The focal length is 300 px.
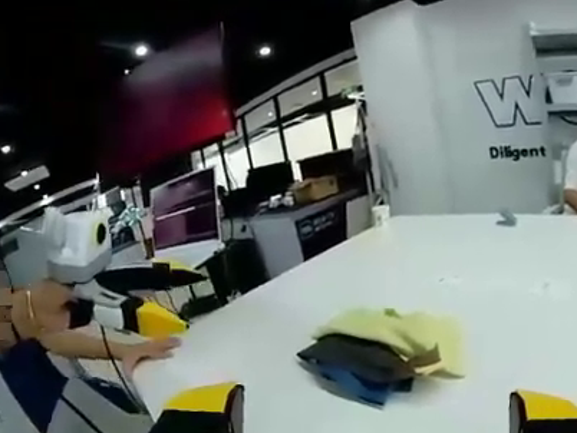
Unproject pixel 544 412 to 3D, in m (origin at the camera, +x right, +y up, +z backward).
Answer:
(0.075, -0.060, -0.053)

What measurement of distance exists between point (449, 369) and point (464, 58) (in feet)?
9.344

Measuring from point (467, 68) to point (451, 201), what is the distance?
1302mm

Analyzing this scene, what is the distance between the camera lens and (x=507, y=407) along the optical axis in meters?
0.218

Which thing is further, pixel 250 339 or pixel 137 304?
pixel 250 339

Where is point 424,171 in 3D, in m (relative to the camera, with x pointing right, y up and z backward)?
(1.209, 0.438, -2.556)

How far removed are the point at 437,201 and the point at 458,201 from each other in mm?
242

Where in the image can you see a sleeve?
(42, 383)

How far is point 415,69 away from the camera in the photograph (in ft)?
7.795

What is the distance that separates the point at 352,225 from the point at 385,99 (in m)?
1.267

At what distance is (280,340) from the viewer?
53.4 centimetres

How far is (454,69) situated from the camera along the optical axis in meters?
2.288

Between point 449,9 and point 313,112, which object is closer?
point 449,9

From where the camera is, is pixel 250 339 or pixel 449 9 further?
pixel 449 9

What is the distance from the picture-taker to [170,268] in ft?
1.055

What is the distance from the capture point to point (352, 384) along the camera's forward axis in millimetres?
344

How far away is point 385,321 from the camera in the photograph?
408 millimetres

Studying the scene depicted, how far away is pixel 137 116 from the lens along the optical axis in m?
0.869
